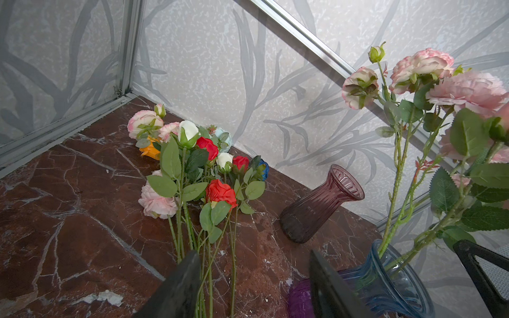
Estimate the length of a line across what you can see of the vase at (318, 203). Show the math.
True size ≈ 22.7 cm
Opposite edges: (283, 230), (353, 177)
Size in the image = √((353 − 283)² + (230 − 177)²) = 88 px
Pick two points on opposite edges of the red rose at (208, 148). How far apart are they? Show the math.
True size ≈ 5.8 cm
Opposite edges: (200, 137), (215, 157)
Size in the image = √((215 − 200)² + (157 − 137)²) = 25 px
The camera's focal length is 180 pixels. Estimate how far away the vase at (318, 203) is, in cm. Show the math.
Depth = focal length × true size / size in the image = 180 × 22.7 / 88 = 46.4 cm
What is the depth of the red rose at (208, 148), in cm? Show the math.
Depth = focal length × true size / size in the image = 180 × 5.8 / 25 = 41.8 cm
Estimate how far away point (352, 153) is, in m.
0.69
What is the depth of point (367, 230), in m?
0.77
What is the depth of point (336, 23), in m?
0.47
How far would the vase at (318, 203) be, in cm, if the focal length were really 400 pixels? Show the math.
Depth = focal length × true size / size in the image = 400 × 22.7 / 88 = 103.2 cm
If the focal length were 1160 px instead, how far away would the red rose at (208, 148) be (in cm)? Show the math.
Depth = focal length × true size / size in the image = 1160 × 5.8 / 25 = 269.1 cm
